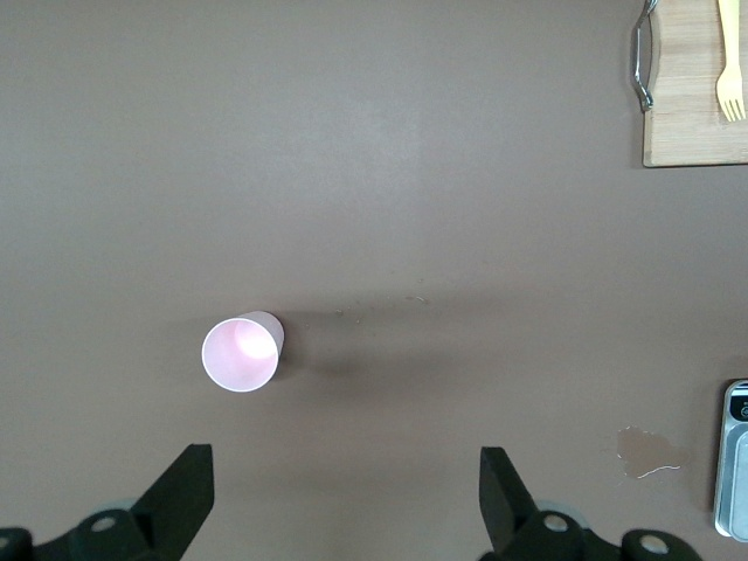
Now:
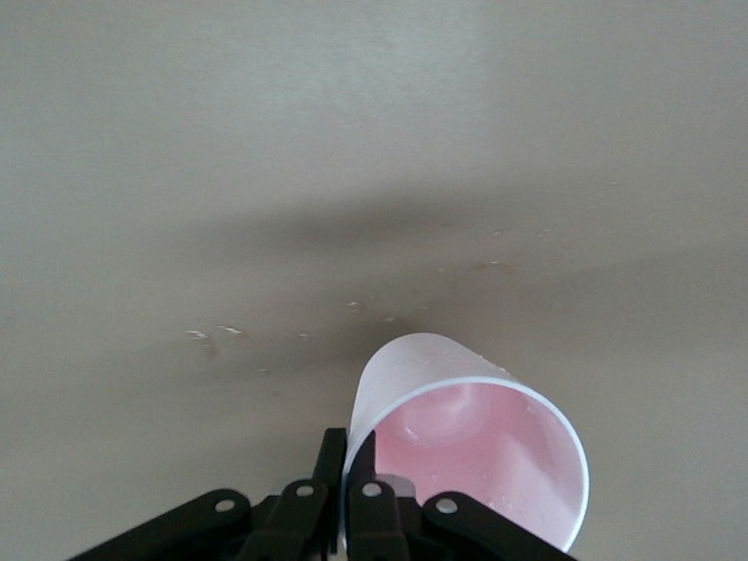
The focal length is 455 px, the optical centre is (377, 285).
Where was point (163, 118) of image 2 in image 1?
[253, 199]
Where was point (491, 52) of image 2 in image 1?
[423, 189]
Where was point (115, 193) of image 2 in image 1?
[220, 233]
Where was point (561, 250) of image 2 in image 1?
[455, 295]
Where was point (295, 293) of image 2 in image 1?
[306, 300]
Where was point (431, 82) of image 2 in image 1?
[392, 200]
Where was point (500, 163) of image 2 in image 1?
[424, 244]
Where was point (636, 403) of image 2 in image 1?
[497, 394]
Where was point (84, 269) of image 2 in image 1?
[193, 271]
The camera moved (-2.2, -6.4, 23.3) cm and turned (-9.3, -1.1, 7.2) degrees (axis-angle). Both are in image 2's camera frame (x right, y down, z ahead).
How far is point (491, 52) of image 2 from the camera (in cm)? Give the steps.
Match in image 1: (423, 189)
Lens distortion: small
With the camera's turn undone = (423, 189) rotated by (9.3, 1.1, -7.2) degrees = (417, 102)
Disparity in x = 417 - 491 = -74 px
Pixels from centre = 417 - 377 = 40 px
Depth = (focal length · move right - pixels from centre · move ahead) / disparity = (455 · (-2.2) - 40 · 23.3) / (-74) = (-1001 - 932) / (-74) = -1933 / (-74) = 26.1 cm
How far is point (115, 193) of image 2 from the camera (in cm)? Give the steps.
Match in image 1: (220, 233)
Lens distortion: small
With the camera's turn undone = (220, 233) rotated by (9.3, 1.1, -7.2) degrees = (215, 177)
Disparity in x = 215 - 115 = 100 px
Pixels from centre = 215 - 377 = -162 px
Depth = (focal length · move right - pixels from centre · move ahead) / disparity = (455 · (-2.2) - (-162) · 23.3) / 100 = (-1001 - (-3774.6)) / 100 = 2773.6 / 100 = 27.7 cm
